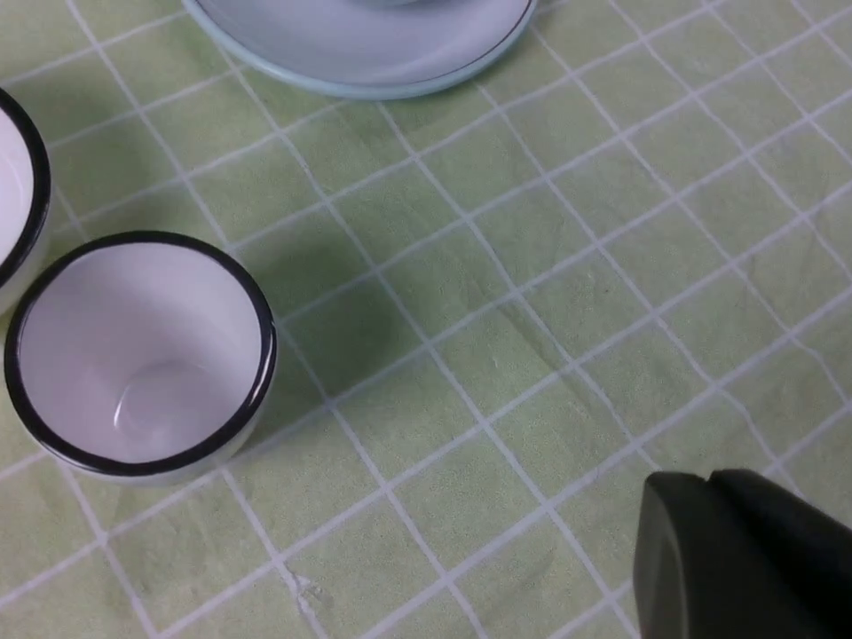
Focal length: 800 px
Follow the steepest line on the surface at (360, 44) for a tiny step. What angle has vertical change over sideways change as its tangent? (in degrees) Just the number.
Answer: 3
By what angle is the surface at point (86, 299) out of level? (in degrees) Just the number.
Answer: 78
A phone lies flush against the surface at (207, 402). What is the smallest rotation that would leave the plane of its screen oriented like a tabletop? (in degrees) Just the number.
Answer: 12
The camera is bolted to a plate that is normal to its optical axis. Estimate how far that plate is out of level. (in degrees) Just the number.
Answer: 25
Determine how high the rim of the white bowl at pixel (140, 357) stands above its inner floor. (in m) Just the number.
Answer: 0.069
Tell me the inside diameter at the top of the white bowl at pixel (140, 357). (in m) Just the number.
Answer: 0.069
